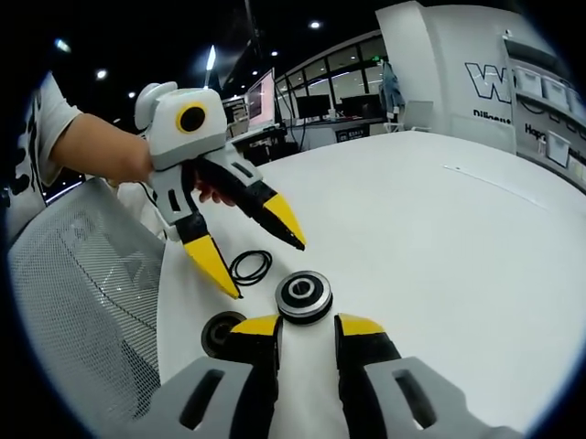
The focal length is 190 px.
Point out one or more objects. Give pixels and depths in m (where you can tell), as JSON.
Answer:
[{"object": "loose ring", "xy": [249, 265]}, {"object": "wheel", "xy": [304, 296], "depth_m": 0.131}]

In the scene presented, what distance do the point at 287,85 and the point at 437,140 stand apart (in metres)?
4.577

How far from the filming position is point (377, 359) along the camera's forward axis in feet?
0.177

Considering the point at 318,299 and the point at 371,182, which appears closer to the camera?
the point at 318,299

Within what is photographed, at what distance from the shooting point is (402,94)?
5.732 feet

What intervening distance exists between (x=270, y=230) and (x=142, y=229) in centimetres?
27.1

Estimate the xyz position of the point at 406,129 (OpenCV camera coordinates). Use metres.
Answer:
(1.268, -1.158, 1.891)

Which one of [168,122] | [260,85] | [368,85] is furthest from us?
[368,85]

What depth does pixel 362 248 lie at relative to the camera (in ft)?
0.630

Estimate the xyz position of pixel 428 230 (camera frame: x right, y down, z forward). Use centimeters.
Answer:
(14.8, 0.5, 19.0)

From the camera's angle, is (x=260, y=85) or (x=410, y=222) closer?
(x=410, y=222)

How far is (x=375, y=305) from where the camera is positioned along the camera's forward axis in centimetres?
13.2

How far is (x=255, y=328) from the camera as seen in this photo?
0.090 metres

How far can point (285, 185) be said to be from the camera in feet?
1.309

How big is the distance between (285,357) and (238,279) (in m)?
0.097

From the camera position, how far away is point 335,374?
94mm

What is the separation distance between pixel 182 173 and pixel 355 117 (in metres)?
2.395

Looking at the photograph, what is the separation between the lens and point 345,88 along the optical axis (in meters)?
3.073
